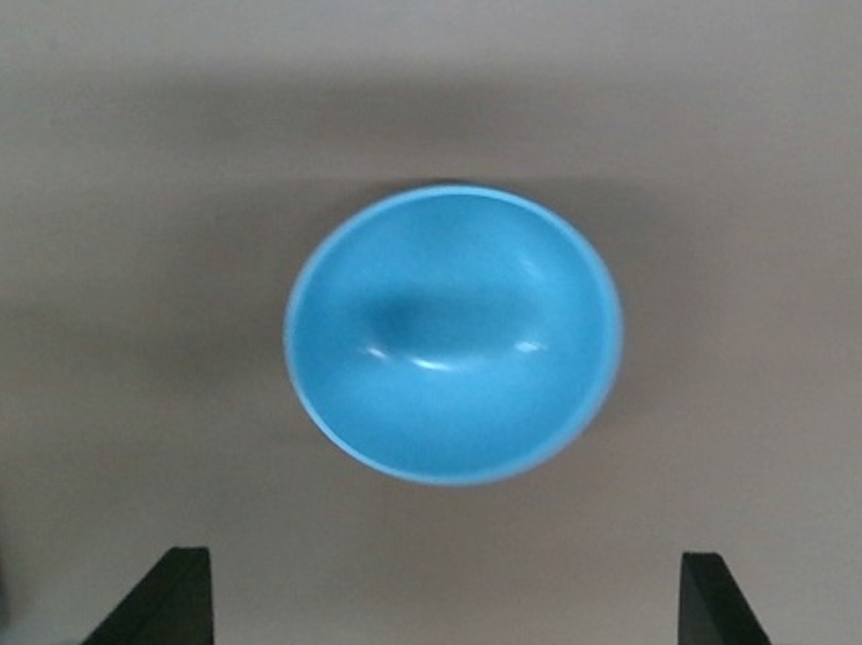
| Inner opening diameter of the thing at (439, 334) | 0.127 meters |
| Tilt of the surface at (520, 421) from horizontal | 65° |
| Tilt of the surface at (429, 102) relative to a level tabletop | 0° |
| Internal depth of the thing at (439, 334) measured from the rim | 0.045 meters |
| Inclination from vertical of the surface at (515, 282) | 78° |
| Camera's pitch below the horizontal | 66° |
